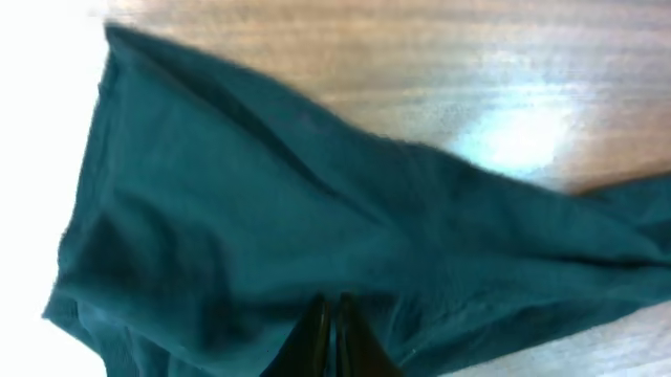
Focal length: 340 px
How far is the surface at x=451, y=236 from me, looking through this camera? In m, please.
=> Around 0.17 meters.
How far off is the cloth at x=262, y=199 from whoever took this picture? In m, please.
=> The camera is 0.15 meters from the cloth at x=262, y=199.
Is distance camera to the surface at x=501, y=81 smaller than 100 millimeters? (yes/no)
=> no
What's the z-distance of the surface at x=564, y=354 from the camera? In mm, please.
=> I'd estimate 219 millimeters.
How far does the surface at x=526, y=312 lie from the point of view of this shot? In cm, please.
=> The camera is 19 centimeters from the surface at x=526, y=312.
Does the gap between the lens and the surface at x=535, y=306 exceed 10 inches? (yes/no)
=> no
